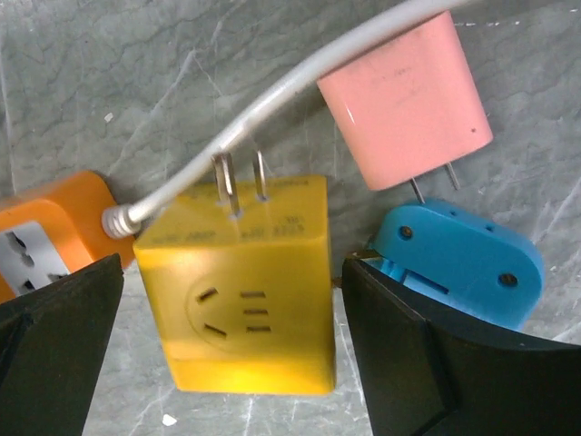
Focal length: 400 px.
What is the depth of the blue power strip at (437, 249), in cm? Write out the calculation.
Physical size ≈ 6.2 cm
Endpoints: (382, 225), (540, 294)
Size in the image = √((540 − 382)² + (294 − 225)²) = 172 px
Distance from the camera = focal length × physical size ÷ size in the image = 400 × 6.2 ÷ 172 = 14.4 cm
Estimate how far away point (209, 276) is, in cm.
11.9
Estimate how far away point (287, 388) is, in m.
0.133
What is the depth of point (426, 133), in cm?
12.2
